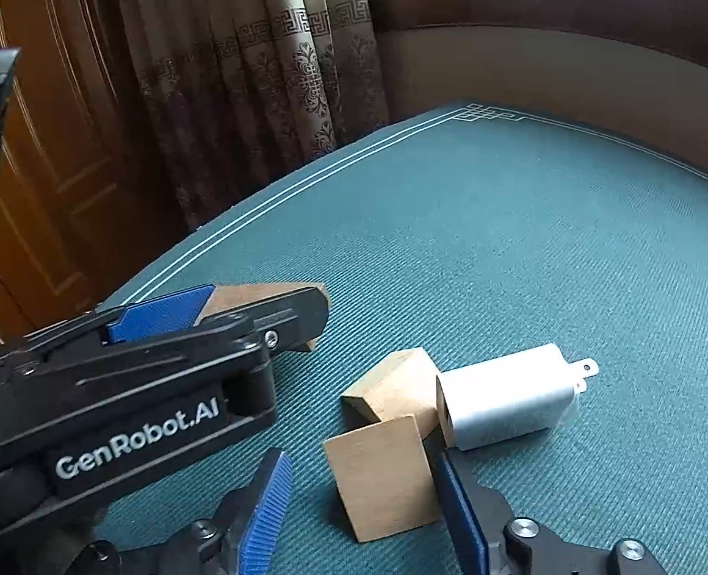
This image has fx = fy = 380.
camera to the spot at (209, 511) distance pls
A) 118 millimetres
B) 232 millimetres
A
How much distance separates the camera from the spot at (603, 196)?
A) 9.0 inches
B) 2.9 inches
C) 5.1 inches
A
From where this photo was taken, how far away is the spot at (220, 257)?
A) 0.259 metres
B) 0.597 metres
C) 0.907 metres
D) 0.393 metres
A
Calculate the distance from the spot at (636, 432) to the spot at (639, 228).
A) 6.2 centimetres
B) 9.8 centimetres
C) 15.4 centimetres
C
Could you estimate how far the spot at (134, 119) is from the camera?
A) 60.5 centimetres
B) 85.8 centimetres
B
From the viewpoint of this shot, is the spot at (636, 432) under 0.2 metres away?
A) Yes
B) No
A
